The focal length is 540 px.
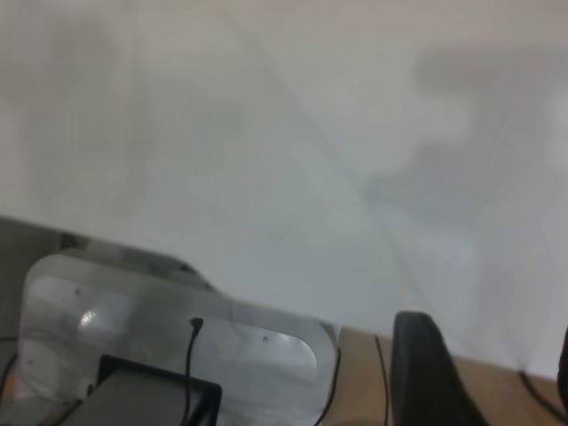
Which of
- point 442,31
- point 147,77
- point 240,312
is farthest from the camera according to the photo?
point 240,312

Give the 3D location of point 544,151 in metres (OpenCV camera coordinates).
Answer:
(0.185, -0.046, 0.381)

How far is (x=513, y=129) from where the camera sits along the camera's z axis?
1.250 ft

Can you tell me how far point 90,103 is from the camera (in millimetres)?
434

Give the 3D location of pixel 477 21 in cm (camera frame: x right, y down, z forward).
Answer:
(13.4, -13.3, 36.8)

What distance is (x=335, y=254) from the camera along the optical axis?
1.402ft

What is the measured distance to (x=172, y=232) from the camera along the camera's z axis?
449 millimetres

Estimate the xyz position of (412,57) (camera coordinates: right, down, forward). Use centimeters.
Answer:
(9.3, -11.3, 38.1)

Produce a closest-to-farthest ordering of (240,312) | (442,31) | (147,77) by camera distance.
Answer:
1. (442,31)
2. (147,77)
3. (240,312)

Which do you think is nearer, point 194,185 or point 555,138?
point 555,138

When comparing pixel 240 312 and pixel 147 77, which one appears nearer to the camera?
pixel 147 77

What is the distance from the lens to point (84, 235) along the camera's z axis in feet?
1.542

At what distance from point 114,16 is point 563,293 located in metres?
0.394

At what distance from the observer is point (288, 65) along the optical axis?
398 millimetres

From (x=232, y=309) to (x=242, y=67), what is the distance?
0.754 feet

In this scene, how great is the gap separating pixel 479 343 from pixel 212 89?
0.936 ft

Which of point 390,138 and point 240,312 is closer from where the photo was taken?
point 390,138

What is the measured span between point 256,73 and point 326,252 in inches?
5.83

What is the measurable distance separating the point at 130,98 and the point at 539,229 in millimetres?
324

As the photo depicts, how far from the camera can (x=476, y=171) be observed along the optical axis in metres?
0.393

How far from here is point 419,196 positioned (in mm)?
404

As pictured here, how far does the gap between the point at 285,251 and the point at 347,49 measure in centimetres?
16.1

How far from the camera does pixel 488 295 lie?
41.3cm
